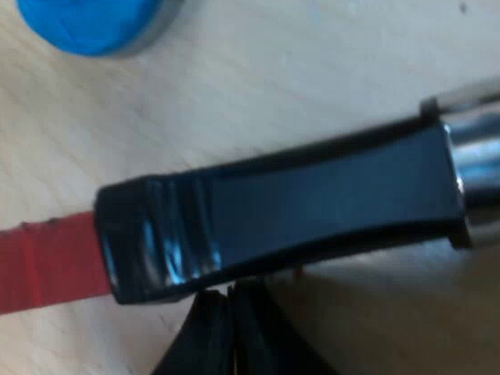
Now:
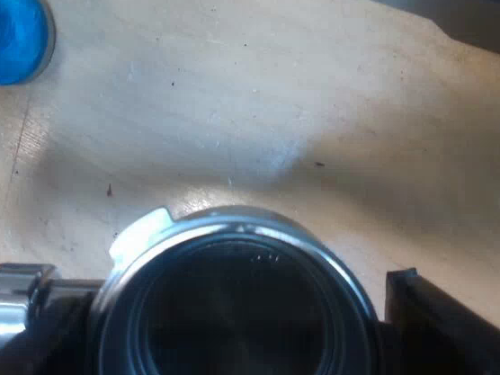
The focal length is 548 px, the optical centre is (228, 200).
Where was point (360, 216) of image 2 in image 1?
out of view
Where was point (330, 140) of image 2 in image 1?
out of view
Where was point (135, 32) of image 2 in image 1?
out of view
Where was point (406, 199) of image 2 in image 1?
out of view
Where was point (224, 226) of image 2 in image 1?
moved
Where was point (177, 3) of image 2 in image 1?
out of view
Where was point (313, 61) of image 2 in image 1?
out of view
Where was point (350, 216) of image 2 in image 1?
out of view
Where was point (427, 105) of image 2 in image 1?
out of view
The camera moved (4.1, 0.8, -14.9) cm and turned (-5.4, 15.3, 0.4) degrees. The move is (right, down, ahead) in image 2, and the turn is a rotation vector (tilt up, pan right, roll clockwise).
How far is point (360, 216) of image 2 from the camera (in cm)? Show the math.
Same point in image 1: out of view, so can't triangulate
Depth ≈ 24.2 cm
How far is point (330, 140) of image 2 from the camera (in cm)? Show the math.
Same point in image 1: out of view, so can't triangulate
Depth ≈ 24.0 cm
